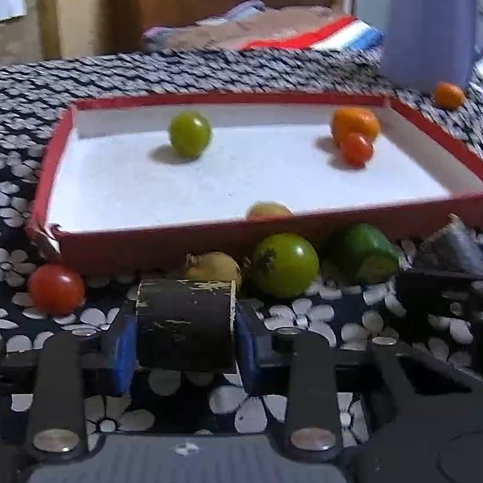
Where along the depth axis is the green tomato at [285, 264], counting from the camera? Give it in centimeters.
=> Approximately 21 cm
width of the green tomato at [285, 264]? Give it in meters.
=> Approximately 0.03 m
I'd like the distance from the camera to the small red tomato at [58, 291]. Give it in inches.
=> Approximately 8 in
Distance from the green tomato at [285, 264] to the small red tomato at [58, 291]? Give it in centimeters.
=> Approximately 11 cm
